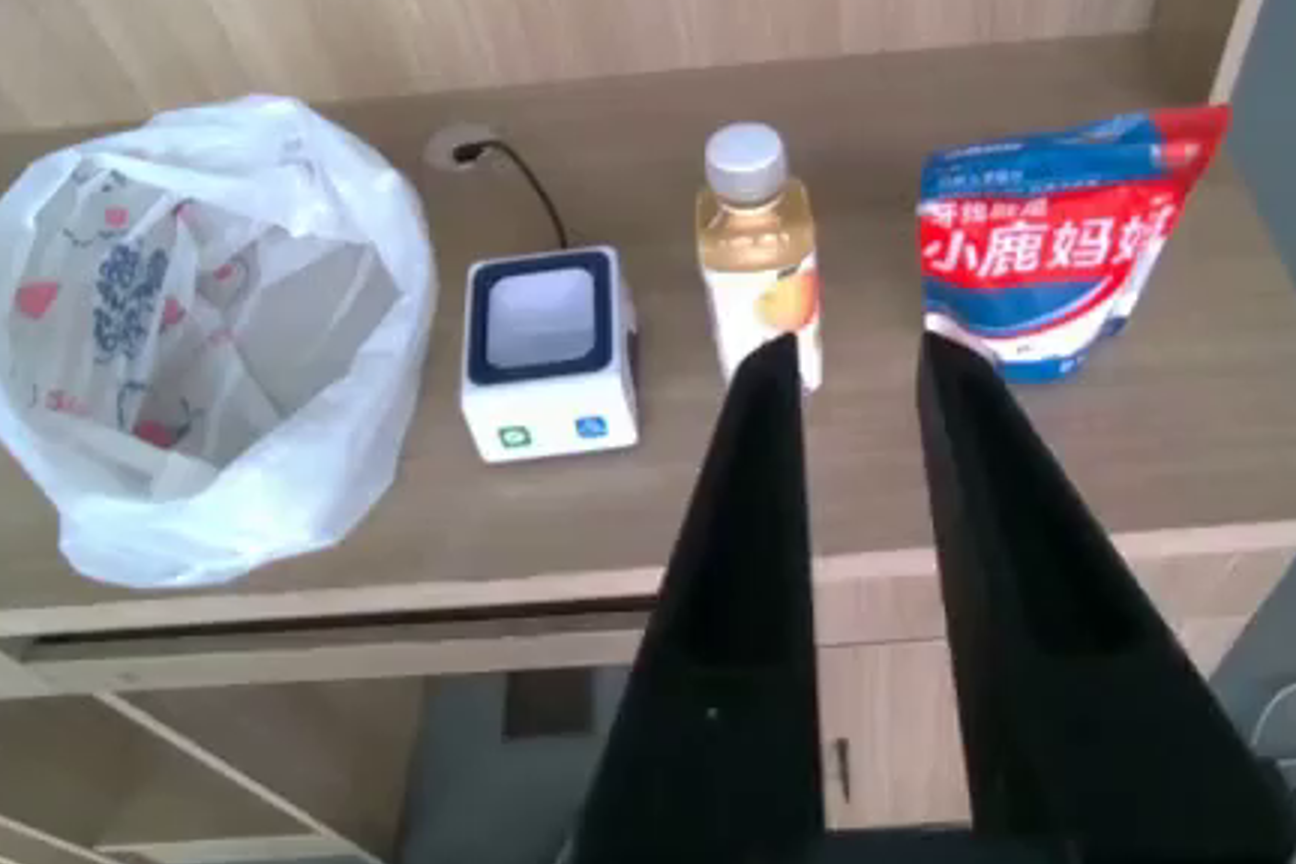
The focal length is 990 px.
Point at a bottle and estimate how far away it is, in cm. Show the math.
Location: (754, 241)
Edges: (701, 264), (817, 253)
Size in the image = sqrt((817 - 701)^2 + (264 - 253)^2) = 117 px
Real size ≈ 6.0 cm
Depth = focal length * real size / size in the image = 990 * 6.0 / 117 = 50.8 cm
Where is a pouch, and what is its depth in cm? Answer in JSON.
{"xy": [1054, 241], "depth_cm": 53.7}
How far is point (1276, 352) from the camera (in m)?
0.615
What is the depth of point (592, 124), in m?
0.797
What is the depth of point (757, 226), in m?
0.495
